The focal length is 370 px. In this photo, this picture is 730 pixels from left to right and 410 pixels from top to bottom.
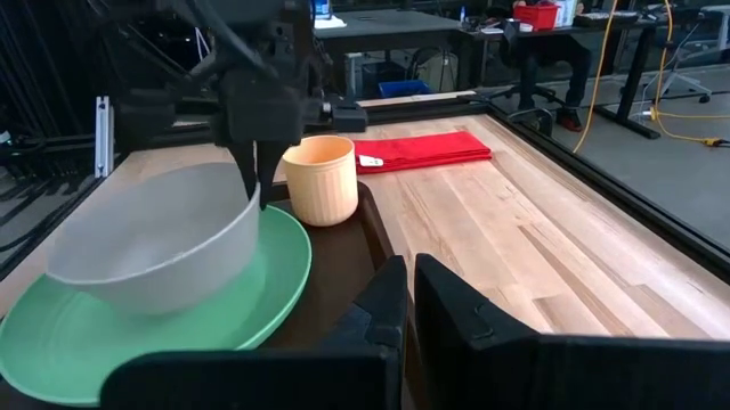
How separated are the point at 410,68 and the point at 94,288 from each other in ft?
11.351

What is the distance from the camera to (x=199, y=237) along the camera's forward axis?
373 mm

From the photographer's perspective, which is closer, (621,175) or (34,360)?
(34,360)

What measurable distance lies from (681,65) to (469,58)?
8.695 ft

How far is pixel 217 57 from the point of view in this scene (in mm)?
259

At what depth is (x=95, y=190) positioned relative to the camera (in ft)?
1.887

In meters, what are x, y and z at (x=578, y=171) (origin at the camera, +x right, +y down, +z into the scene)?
(0.302, -0.052, 0.537)

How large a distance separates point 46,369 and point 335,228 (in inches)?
11.11

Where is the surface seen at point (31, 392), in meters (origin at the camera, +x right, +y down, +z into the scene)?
(-0.224, 0.123, 0.242)

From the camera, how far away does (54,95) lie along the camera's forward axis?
2.201 meters

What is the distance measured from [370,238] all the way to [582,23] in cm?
289.5

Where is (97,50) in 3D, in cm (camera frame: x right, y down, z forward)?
(-45.4, -25.9, 60.5)

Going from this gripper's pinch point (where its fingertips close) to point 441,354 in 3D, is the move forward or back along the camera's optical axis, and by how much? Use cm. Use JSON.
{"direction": "back", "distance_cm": 3.7}

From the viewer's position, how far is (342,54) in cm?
107.9

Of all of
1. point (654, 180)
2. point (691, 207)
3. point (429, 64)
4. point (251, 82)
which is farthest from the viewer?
point (429, 64)

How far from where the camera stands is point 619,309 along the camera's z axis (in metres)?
0.325

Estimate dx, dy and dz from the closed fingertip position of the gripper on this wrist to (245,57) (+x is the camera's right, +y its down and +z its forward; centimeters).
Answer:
(-9.5, -11.9, 13.8)

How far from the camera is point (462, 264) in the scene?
38.7cm

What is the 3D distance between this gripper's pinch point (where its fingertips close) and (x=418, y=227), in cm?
34.4

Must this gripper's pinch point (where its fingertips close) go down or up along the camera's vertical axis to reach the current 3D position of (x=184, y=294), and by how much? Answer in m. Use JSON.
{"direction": "down", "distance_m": 0.047}

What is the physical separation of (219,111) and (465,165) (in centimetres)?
40.6

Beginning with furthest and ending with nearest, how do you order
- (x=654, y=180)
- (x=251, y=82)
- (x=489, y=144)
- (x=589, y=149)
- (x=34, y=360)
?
(x=589, y=149)
(x=654, y=180)
(x=489, y=144)
(x=34, y=360)
(x=251, y=82)

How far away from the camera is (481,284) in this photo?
0.361 meters

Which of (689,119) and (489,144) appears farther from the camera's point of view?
(689,119)

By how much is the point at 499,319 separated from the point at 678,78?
16.049 ft

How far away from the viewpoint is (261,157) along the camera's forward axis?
312 millimetres

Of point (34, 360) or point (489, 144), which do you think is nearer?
point (34, 360)
